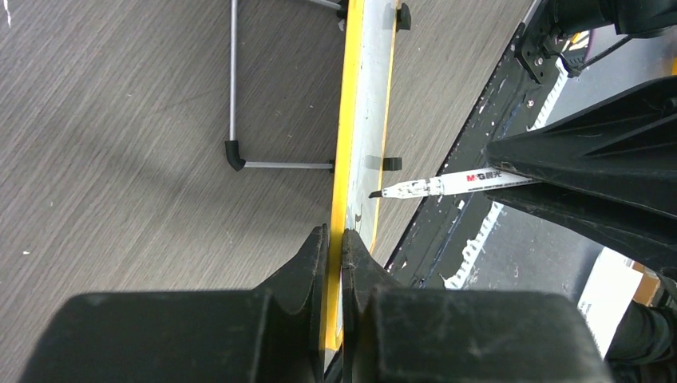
Which way in the image would the marker at (481,179) need to slide to cover the thin grey rod at (233,55), right or left? -> left
Looking from the camera, where would a wedge on the thin grey rod at (233,55) stop it from drifting sideways into the marker at (481,179), right or left? -> right
